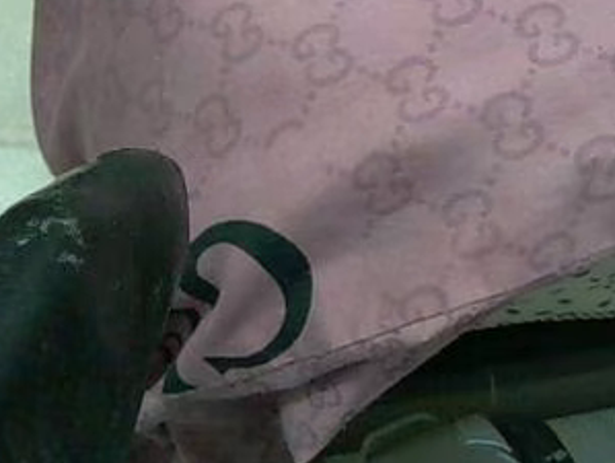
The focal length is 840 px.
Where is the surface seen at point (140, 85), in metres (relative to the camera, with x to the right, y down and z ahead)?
(-0.044, -0.039, 0.228)

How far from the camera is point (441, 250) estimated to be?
0.197 metres

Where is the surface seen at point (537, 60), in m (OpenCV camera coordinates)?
(0.054, -0.040, 0.188)

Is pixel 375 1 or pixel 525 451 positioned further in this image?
pixel 525 451

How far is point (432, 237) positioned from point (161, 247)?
0.367 feet

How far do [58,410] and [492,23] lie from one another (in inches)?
5.94

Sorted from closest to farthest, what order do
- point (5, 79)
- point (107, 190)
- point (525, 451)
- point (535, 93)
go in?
point (107, 190)
point (535, 93)
point (525, 451)
point (5, 79)

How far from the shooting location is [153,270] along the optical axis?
0.091 m

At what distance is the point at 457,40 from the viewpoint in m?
0.192

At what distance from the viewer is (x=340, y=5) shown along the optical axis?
19.9 cm

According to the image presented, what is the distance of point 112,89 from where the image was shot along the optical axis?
244 millimetres

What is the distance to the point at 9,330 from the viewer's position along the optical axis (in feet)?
0.211

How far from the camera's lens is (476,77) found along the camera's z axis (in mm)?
190

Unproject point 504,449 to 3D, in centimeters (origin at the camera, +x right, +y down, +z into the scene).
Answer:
(6.2, 6.8, 26.5)

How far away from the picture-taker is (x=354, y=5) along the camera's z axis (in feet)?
0.651

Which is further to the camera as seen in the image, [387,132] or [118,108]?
[118,108]

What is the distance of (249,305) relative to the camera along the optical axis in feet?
0.696

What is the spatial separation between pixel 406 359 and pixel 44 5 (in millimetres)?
241

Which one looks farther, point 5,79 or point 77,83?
point 5,79

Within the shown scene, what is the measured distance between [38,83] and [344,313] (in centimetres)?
23.7

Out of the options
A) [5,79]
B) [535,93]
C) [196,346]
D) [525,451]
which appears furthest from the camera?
[5,79]

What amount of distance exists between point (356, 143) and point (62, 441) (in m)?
0.133

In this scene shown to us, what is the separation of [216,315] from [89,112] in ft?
0.300
